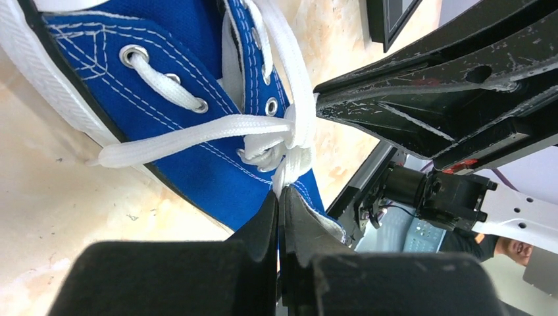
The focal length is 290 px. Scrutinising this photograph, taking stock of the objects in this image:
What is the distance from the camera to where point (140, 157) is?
0.372 ft

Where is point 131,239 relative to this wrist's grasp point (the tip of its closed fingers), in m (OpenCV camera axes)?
(-0.087, 0.027, 0.012)

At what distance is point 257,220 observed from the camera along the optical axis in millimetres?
98

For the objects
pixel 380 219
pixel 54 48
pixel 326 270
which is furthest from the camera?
pixel 380 219

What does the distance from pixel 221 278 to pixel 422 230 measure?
0.884 meters

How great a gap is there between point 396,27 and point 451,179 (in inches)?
9.07

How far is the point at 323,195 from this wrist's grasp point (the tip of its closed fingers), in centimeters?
20.1

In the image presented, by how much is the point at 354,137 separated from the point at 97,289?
1.171ft

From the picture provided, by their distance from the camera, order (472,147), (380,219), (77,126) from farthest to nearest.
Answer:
(380,219)
(472,147)
(77,126)

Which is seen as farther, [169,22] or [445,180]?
[445,180]

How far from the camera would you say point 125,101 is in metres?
0.109

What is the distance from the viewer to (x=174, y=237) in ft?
0.608

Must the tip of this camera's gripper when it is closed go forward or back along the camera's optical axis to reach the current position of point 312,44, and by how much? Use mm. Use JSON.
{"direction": "forward", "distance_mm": 92}

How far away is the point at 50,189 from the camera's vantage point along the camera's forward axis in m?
0.124

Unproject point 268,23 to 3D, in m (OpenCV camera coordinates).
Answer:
(-0.006, -0.055, 0.115)

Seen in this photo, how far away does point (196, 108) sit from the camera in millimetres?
127

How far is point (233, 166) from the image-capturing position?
16.7 cm

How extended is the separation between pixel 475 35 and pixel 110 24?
0.478 ft

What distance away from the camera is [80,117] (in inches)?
4.15

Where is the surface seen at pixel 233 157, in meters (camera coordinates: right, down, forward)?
(-0.029, 0.000, 0.164)

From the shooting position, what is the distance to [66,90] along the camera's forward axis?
0.097 metres

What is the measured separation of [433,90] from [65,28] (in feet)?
0.469

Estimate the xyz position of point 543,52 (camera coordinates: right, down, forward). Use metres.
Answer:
(0.096, -0.039, 0.104)

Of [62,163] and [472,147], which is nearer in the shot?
[62,163]

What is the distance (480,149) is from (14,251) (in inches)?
8.74

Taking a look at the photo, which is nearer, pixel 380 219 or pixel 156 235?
pixel 156 235

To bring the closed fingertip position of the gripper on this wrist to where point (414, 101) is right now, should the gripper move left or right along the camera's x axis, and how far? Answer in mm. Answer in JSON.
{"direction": "right", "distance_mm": 69}
